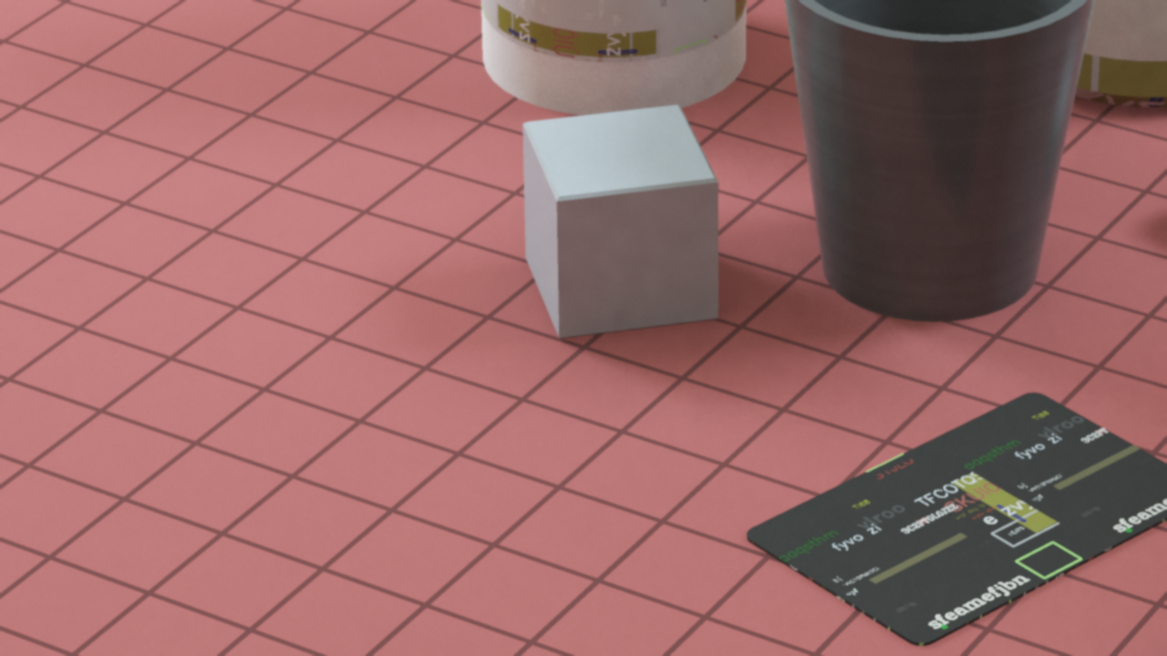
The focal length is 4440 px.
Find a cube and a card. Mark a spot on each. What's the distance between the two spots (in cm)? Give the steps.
Cube: pixel (621, 220), depth ≈ 97.7 cm
Card: pixel (972, 517), depth ≈ 92.5 cm
Gap in the image plane ≈ 9.6 cm
Depth gap = 97.7 − 92.5 = 5.2 cm
Distance = √(gap in the image plane² + depth gap²) = √(9.6² + 5.2²) = 10.9 cm
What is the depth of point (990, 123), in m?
0.962
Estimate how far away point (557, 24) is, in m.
1.069
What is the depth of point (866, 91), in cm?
96.1
